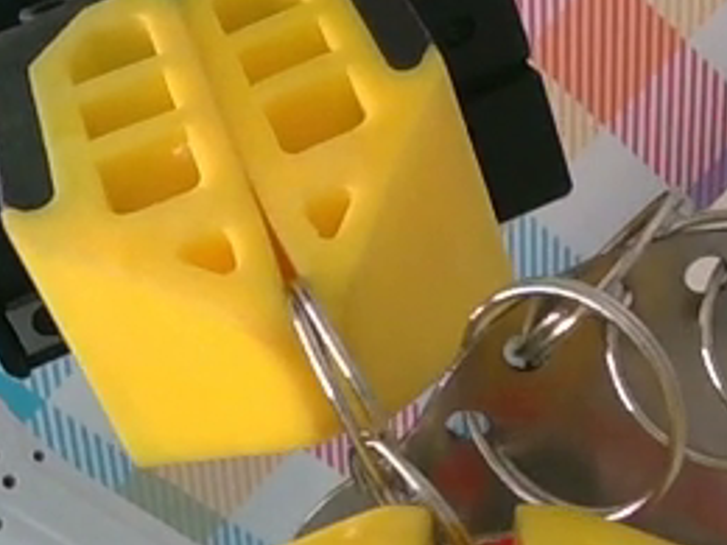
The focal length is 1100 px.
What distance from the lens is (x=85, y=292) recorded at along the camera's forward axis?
11.3 centimetres

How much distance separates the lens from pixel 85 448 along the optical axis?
2.881 feet

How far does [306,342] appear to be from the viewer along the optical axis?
0.102 meters

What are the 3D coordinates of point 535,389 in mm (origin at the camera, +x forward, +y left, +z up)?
(135, -21, -14)

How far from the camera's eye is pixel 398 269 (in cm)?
11.0

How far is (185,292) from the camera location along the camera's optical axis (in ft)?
0.346

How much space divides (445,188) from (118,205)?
3.5 cm

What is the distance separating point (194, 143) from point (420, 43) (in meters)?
0.027

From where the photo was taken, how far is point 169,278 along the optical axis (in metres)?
0.107

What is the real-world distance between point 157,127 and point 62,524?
1.447 feet

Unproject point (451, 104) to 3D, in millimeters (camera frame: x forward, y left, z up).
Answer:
(119, -10, 18)

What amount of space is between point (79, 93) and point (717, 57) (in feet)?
2.424

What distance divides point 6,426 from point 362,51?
1.454ft

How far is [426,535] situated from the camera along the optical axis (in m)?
0.088

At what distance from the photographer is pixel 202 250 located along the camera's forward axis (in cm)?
11.0

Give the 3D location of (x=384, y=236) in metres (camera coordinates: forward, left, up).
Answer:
(0.108, -0.002, 0.004)

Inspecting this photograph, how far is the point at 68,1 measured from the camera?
15.5 centimetres
